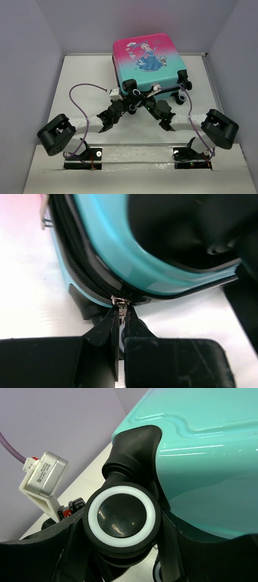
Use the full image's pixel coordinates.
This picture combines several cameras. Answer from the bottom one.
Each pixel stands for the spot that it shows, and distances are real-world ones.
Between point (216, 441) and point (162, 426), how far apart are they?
53mm

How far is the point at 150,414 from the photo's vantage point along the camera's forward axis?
174 mm

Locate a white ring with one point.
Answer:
(122, 517)

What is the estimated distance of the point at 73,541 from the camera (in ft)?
0.294

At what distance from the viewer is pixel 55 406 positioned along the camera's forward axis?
1.926 ft

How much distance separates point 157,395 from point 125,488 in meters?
0.142

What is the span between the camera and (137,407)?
0.195 metres

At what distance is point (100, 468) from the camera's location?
2.071 feet

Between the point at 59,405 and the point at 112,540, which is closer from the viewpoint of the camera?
the point at 112,540

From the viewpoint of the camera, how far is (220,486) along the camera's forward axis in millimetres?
126

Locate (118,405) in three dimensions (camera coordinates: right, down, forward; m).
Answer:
(-0.054, -0.394, 0.772)

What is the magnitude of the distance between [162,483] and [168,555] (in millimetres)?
70

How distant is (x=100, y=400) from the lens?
70.3 centimetres

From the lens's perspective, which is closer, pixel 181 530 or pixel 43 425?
pixel 181 530

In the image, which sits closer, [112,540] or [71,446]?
[112,540]

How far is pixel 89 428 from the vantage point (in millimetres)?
696

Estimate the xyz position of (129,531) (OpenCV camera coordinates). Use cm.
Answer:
(0.0, 2.8, 10.0)

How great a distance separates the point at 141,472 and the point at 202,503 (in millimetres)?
63
